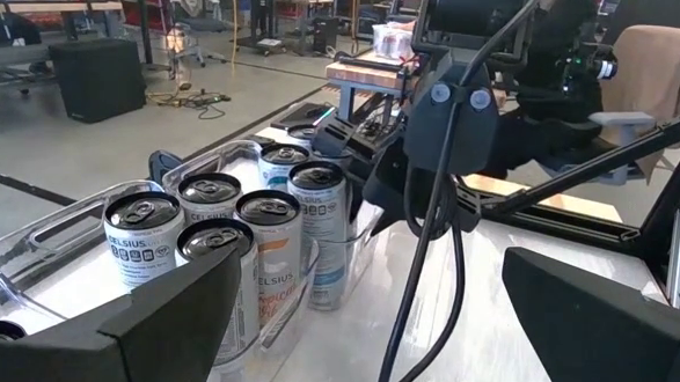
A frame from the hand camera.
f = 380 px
The spot at (159, 59) has a depth from the camera of 4.739 m.
Between the spot at (291, 257) and the spot at (426, 298), the one closer to the camera is the spot at (291, 257).
The distance between the lens and the spot at (665, 131) is 0.523 m.
The spot at (199, 332) lies at roughly 0.083 m from the camera.
As for the spot at (457, 80) and the spot at (59, 132), the farther away is the spot at (59, 132).
Going straight from the spot at (665, 131) to the spot at (199, 332) covers 0.670 m.
